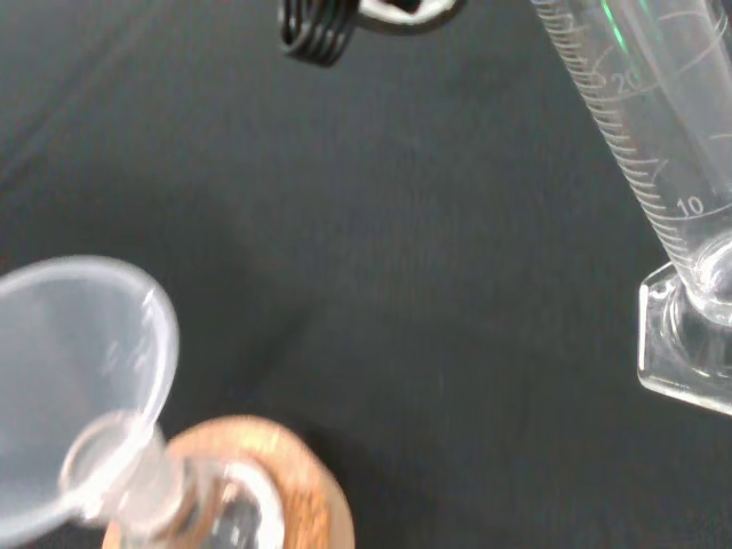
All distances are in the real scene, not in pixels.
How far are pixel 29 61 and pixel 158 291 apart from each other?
0.850 ft

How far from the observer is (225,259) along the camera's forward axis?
0.336 metres

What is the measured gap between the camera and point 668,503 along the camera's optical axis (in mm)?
225

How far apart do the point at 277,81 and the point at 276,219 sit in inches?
4.14

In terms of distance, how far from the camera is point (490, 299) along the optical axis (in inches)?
11.26

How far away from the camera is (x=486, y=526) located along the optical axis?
23.6 centimetres

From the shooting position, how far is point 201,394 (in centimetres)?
29.5

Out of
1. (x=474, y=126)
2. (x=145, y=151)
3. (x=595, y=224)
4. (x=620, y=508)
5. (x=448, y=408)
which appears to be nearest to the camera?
(x=620, y=508)

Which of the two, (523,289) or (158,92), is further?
(158,92)

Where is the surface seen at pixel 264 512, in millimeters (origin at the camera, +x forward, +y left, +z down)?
(221, 33, 75)

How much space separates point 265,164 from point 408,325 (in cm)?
13.2

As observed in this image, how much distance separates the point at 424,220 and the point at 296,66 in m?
0.148

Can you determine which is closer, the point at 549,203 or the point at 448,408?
the point at 448,408

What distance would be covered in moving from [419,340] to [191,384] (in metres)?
0.100

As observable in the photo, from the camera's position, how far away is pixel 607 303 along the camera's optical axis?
0.271m

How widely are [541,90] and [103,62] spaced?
28.8cm

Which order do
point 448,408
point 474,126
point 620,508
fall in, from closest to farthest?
1. point 620,508
2. point 448,408
3. point 474,126

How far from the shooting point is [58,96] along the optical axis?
45.3 centimetres

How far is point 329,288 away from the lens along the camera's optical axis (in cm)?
31.0

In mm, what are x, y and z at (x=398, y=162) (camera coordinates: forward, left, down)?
(343, -14, -56)

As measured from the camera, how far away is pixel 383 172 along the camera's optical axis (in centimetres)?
34.2

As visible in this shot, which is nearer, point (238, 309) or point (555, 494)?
point (555, 494)

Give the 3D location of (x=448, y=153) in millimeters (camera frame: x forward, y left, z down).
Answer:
(338, -39, -59)
